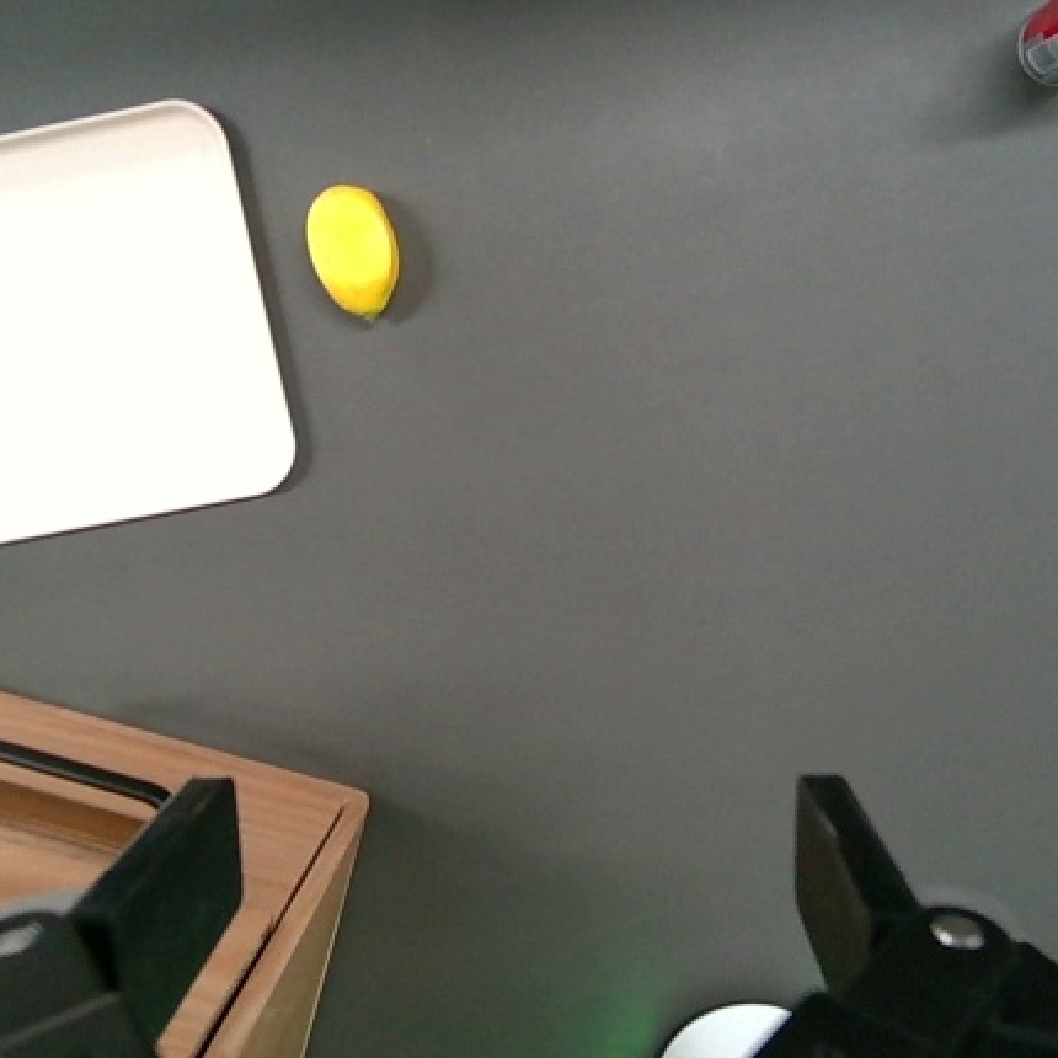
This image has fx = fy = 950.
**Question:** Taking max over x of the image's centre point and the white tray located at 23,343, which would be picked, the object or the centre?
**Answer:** The centre.

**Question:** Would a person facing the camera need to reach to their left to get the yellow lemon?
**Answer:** No.

